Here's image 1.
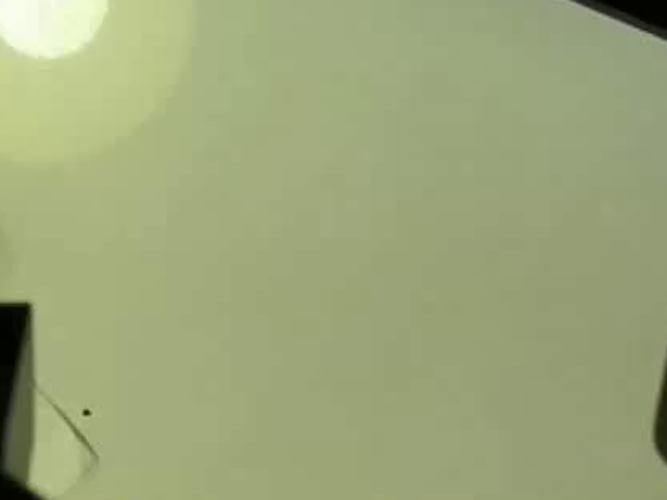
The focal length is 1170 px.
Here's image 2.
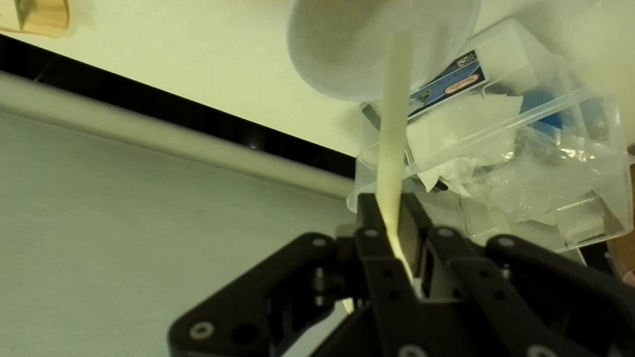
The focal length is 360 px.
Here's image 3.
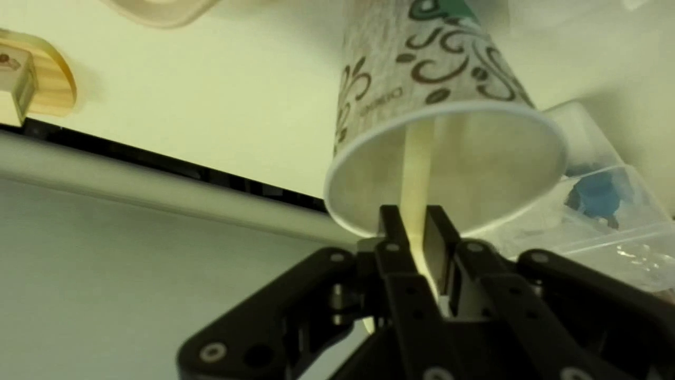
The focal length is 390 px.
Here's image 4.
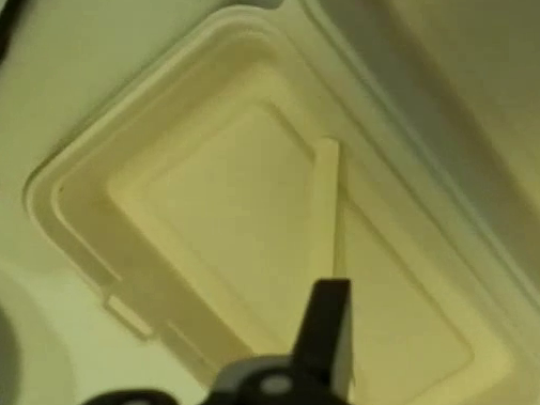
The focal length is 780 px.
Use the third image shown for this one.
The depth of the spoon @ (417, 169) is seventeen centimetres.
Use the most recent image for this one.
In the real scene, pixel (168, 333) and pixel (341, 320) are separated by twenty-four centimetres, point to point.
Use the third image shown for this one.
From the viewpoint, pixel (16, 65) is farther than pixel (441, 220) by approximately five centimetres.
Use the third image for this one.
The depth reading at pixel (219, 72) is twenty-four centimetres.
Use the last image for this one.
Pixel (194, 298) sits thirty-nine centimetres from the camera.
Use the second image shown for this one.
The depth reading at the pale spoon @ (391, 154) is seventeen centimetres.
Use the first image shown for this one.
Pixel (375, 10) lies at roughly fifty-six centimetres from the camera.
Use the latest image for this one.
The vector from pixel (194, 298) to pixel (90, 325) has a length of six centimetres.
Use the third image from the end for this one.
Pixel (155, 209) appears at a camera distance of thirty-six centimetres.
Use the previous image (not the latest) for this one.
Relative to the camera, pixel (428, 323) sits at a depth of eight centimetres.
